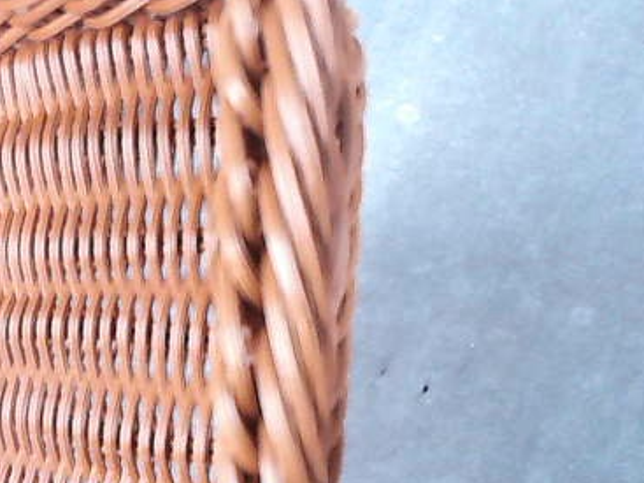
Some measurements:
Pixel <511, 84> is 0.0 in above the floor.
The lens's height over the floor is 15.0 in.
